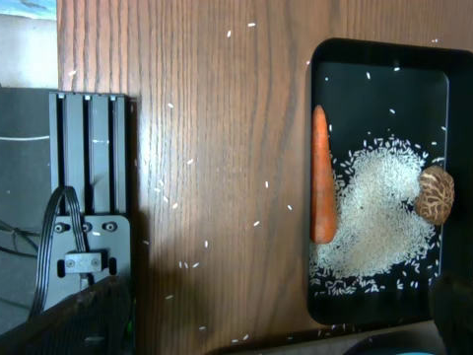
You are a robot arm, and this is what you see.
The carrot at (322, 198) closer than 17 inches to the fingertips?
Yes
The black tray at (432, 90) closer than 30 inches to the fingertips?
Yes
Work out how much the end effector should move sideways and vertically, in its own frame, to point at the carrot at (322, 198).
Right 1.6 inches / down 3.2 inches
